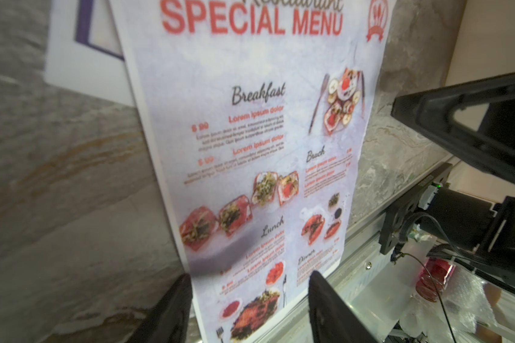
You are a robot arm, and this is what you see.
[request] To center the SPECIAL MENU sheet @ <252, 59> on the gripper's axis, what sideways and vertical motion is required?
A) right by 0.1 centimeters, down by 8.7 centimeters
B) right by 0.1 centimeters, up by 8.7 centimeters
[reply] B) right by 0.1 centimeters, up by 8.7 centimeters
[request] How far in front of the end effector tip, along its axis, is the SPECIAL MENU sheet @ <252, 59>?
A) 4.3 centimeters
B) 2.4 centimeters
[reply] B) 2.4 centimeters
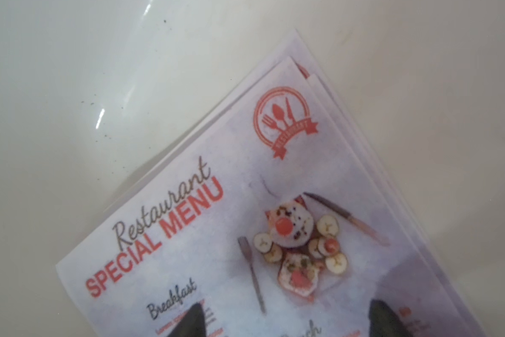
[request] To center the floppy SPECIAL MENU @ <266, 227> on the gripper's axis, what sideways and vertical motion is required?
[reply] Left by 1.0 centimeters, up by 1.6 centimeters
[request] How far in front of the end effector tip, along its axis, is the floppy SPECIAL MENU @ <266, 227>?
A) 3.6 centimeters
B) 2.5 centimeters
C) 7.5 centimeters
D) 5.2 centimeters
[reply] B) 2.5 centimeters
